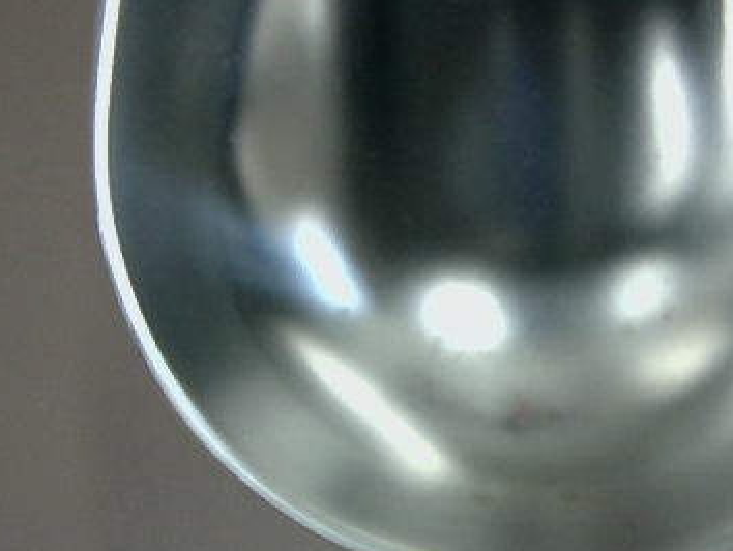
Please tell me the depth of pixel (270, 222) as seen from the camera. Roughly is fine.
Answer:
15 centimetres.
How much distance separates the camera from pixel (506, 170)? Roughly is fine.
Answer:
14 centimetres.
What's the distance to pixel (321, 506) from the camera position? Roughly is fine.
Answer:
13 centimetres.
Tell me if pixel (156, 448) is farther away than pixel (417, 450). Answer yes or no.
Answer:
Yes.
